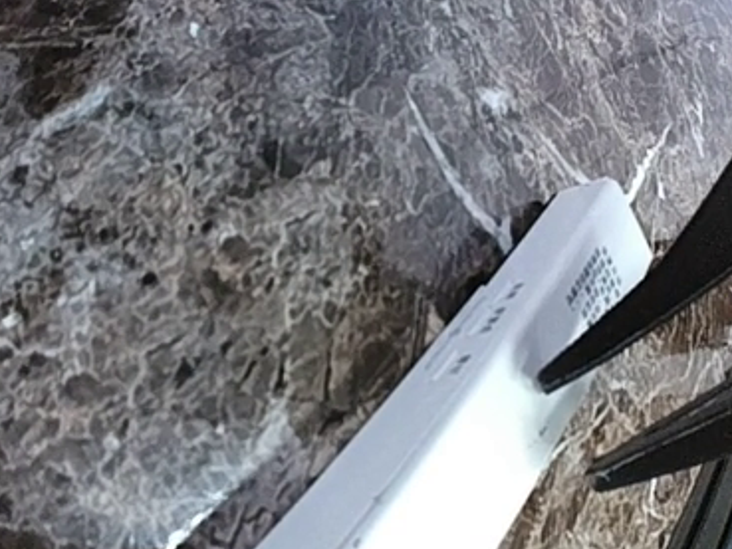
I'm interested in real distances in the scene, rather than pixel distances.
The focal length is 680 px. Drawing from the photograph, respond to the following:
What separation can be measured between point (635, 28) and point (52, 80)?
0.280 metres

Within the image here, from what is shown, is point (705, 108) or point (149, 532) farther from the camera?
point (705, 108)

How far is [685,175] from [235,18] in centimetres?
23.7

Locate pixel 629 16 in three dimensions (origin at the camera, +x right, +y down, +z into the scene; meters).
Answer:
(0.130, -0.124, 0.299)

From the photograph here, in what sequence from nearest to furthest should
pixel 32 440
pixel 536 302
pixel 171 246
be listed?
pixel 32 440 → pixel 171 246 → pixel 536 302

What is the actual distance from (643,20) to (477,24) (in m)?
0.161

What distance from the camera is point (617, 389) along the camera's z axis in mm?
212

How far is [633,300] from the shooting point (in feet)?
0.384

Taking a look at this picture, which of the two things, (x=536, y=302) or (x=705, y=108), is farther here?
(x=705, y=108)

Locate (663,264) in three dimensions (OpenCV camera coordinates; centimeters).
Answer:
(5.3, -0.2, 11.3)

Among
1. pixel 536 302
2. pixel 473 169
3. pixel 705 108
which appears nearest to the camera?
pixel 536 302

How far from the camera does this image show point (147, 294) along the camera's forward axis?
11.3 centimetres

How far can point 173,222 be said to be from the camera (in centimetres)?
11.9

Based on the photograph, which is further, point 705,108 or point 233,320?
point 705,108

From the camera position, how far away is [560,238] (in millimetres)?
163

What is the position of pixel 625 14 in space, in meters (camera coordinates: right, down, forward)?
(0.126, -0.123, 0.295)

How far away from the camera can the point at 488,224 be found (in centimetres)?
18.1

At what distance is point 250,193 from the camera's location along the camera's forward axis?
0.432 ft

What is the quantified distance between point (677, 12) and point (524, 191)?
255mm

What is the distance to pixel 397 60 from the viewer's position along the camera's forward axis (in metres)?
0.170

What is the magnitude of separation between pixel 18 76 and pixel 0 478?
68 millimetres

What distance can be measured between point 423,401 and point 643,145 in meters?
0.190

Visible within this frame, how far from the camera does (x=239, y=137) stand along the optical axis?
13.3 centimetres
